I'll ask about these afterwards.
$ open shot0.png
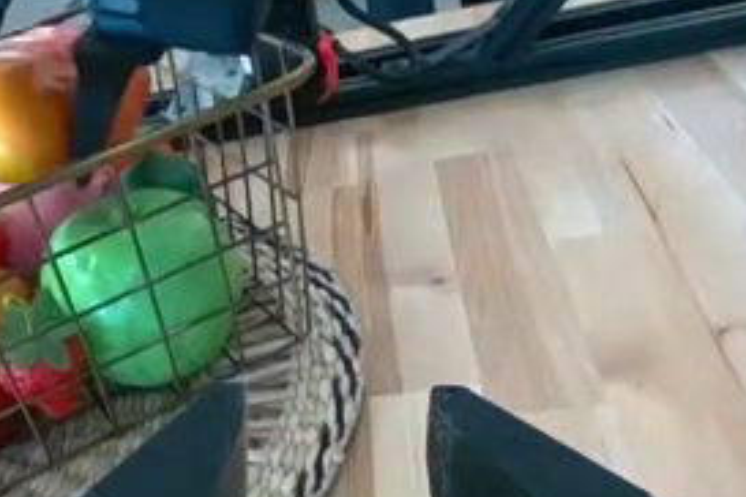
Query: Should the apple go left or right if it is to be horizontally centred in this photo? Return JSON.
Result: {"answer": "right"}
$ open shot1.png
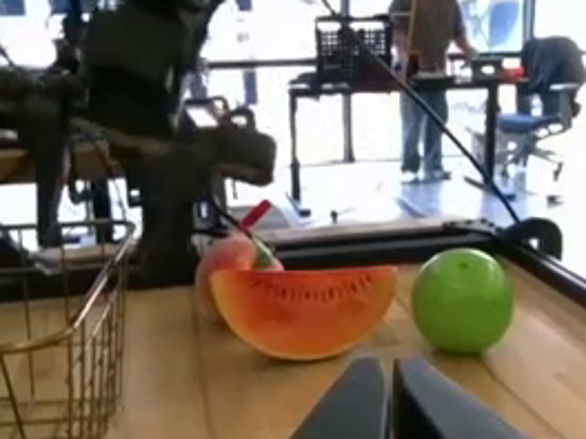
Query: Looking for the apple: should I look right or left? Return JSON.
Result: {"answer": "right"}
